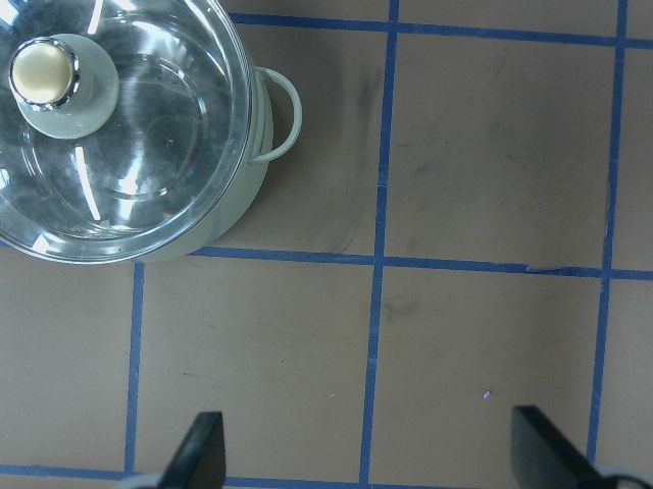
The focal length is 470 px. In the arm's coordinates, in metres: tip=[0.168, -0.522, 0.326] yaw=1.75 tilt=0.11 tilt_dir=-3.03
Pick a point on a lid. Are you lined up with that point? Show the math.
Lid: pixel (109, 194)
Going straight down, the gripper lands at: (339, 307)
Error right in the image ≈ -0.187 m
Error up in the image ≈ 0.107 m
Image right, in the arm's axes = (cos(yaw), sin(yaw)) = (cos(1.75), sin(1.75)) = (-0.178, 0.984)
Image up, in the arm's axes = (-sin(yaw), cos(yaw)) = (-0.984, -0.178)
Move = error right × image right + error up × image up = -0.187 × (-0.178, 0.984) + 0.107 × (-0.984, -0.178) = (-0.072, -0.203) m
Target = tip + move = (0.168, -0.522) + (-0.072, -0.203) = (0.096, -0.725) m
Distance to move = √((-0.072)² + (-0.203)²) = 0.215 m
Lined up (within 0.02 m)? 0.215 ≥ 0.02, so no
